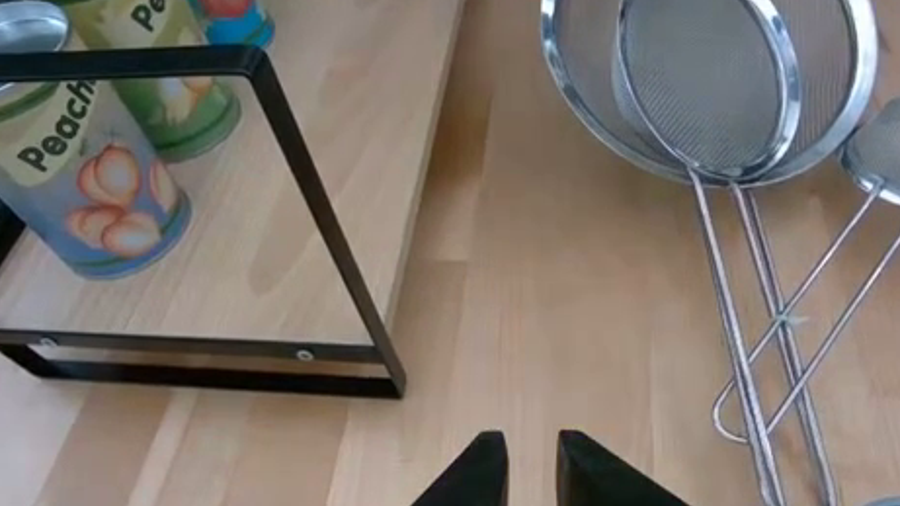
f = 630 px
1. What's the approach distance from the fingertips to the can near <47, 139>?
~0.162 m
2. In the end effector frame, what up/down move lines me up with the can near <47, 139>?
Up: 0.047 m
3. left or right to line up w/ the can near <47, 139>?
Left
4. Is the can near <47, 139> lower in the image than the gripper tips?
No
